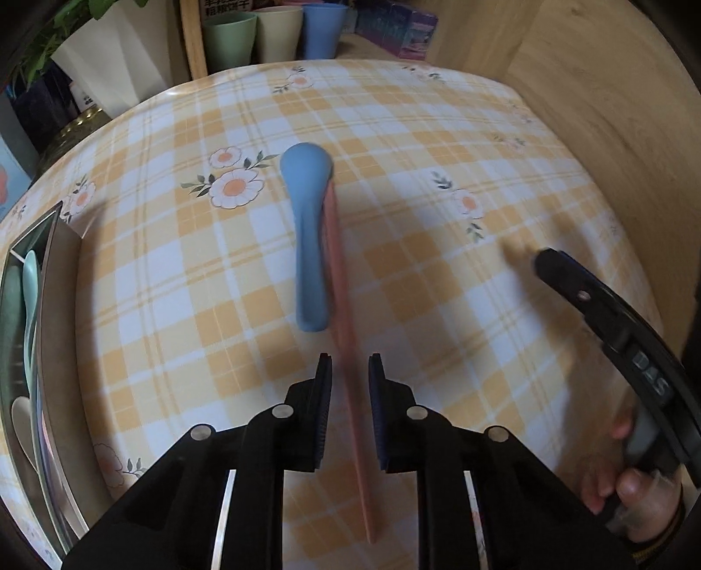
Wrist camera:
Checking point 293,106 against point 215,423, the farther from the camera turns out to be point 293,106.
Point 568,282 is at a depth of 108 mm.
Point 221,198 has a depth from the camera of 163 mm.
